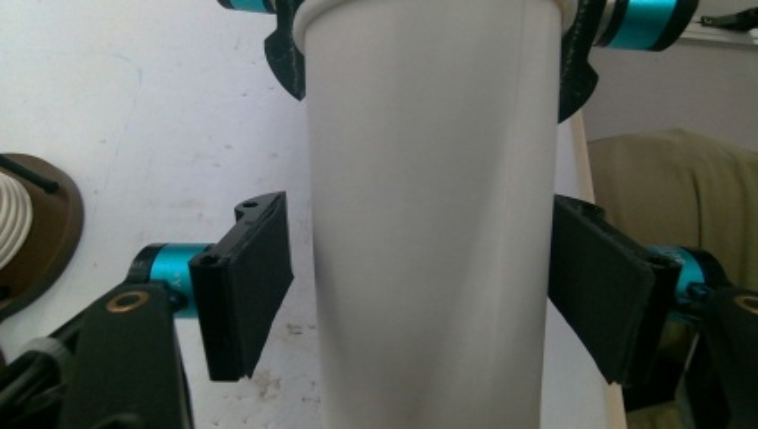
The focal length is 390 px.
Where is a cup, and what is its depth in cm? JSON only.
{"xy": [429, 179], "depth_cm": 6.2}
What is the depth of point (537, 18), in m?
0.06
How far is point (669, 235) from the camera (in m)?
0.30
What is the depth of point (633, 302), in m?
0.06
